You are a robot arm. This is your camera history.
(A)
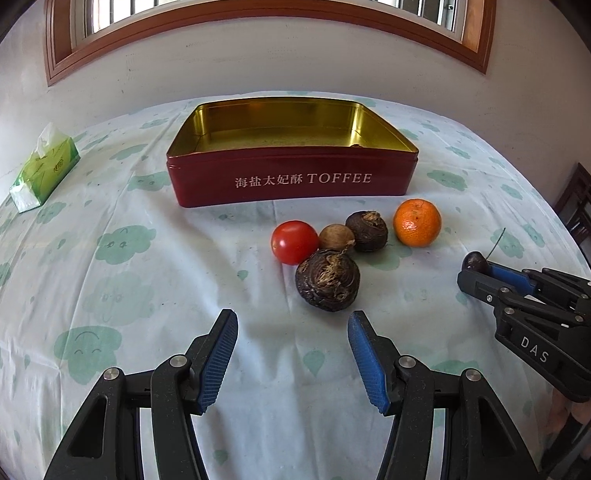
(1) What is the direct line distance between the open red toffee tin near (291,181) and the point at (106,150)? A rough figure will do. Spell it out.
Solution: thirty-six centimetres
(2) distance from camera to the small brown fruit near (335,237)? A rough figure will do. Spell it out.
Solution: sixteen centimetres
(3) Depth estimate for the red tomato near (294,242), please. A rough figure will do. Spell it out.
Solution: fifteen centimetres
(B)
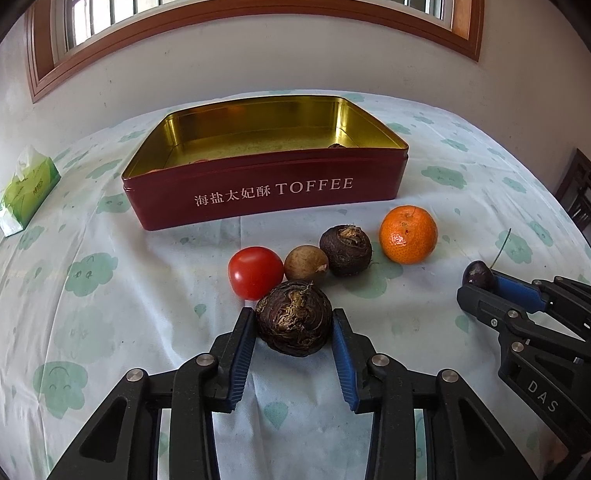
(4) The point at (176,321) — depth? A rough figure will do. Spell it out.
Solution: twelve centimetres
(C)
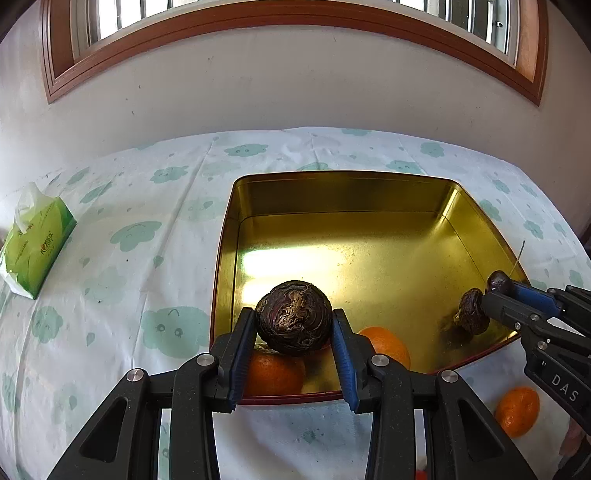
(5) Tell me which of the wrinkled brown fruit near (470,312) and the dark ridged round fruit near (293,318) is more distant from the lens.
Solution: the wrinkled brown fruit
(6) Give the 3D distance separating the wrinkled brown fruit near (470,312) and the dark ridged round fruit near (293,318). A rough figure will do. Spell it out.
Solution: fourteen centimetres
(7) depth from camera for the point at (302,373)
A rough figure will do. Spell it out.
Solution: eleven centimetres
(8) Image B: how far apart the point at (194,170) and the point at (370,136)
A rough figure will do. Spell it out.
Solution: nineteen centimetres
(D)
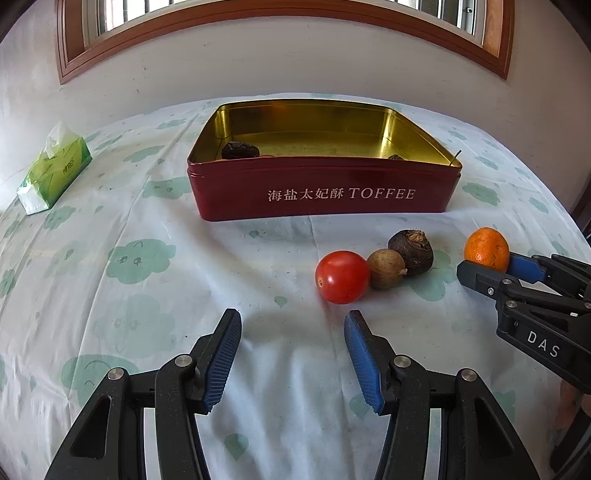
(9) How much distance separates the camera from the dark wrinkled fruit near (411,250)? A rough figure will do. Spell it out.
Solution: fourteen centimetres
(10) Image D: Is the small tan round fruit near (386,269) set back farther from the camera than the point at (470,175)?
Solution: no
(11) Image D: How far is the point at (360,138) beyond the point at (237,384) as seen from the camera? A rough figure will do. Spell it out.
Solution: twenty-one centimetres
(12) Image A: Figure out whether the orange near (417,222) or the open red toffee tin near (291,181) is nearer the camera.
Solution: the orange
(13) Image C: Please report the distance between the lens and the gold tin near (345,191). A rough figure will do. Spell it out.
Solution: twenty-three centimetres
